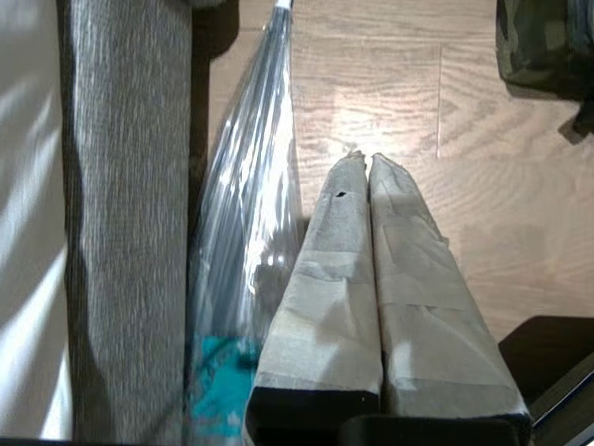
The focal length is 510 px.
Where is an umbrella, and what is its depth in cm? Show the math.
Pixel: (247, 238)
Endpoints: (203, 190), (301, 209)
Size in pixels = √((301 − 203)² + (209 − 190)²) = 100 px
Physical size ≈ 10.7 cm
Distance from the camera = focal length × physical size / size in pixels = 510 × 10.7 / 100 = 54.6 cm
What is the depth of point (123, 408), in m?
0.343
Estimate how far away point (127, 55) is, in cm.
32.1
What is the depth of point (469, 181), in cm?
58.7
